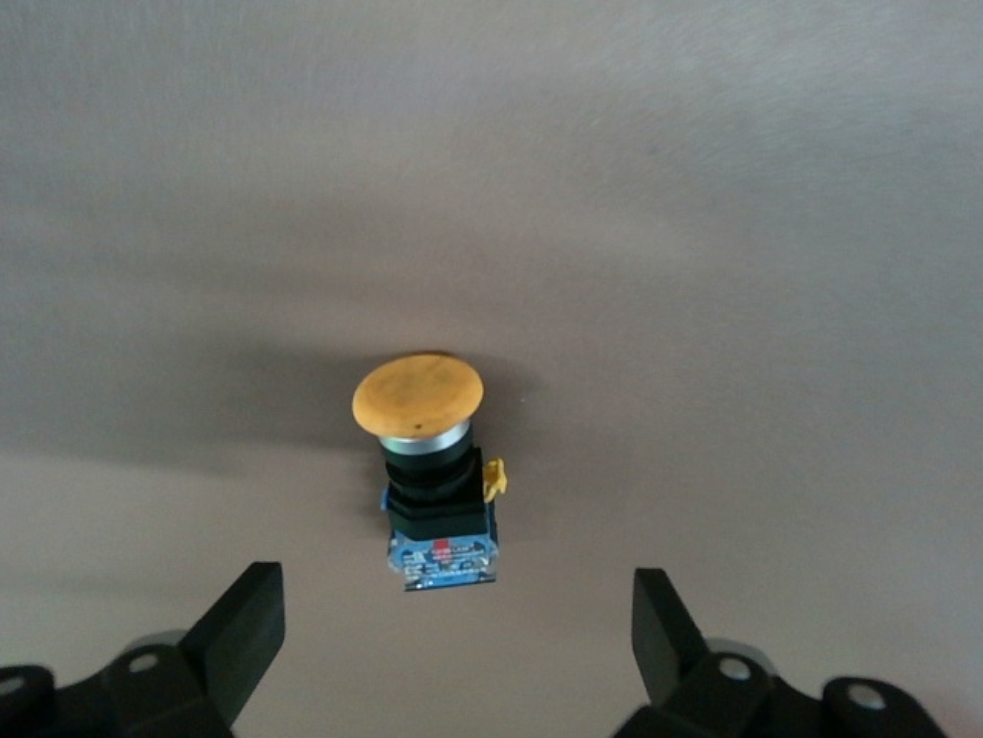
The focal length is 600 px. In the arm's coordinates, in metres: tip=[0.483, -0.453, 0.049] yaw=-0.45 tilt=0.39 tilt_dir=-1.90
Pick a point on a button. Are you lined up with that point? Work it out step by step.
Button: pixel (433, 469)
Going straight down, the gripper lands at: (459, 531)
Error right in the picture ≈ -0.007 m
Error up in the picture ≈ 0.026 m
Picture right, in the arm's axes = (cos(yaw), sin(yaw)) = (cos(-0.45), sin(-0.45)) = (0.900, -0.435)
Picture up, in the arm's axes = (-sin(yaw), cos(yaw)) = (0.435, 0.900)
Move = error right * picture right + error up * picture up = -0.007 * (0.900, -0.435) + 0.026 * (0.435, 0.900) = (0.005, 0.026) m
New position = tip + move = (0.483, -0.453) + (0.005, 0.026) = (0.488, -0.427) m
Distance to move = sqrt(0.005^2 + 0.026^2) = 0.026 m
Lined up (within 0.02 m)? 0.026 >= 0.02, so no
